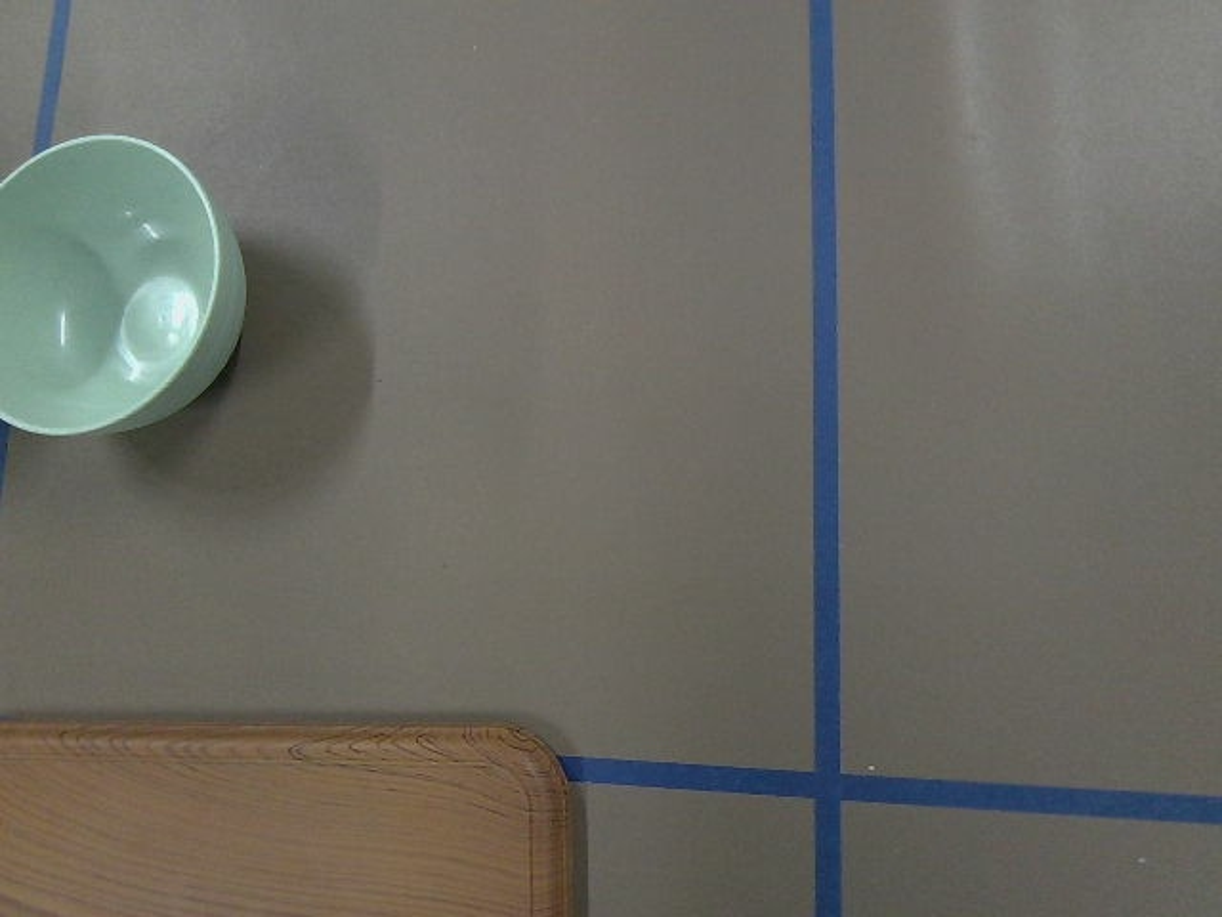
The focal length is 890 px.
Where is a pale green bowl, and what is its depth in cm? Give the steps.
Location: (107, 285)
Opposite edges: (123, 136), (123, 430)
Size in the image = 430 - 136 = 294 px
Actual size: about 13.3 cm
Distance = focal length * actual size / size in the image = 890 * 13.3 / 294 = 40.3 cm
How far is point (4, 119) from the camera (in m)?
0.474
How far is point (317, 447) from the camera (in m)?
0.409
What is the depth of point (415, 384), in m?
0.405
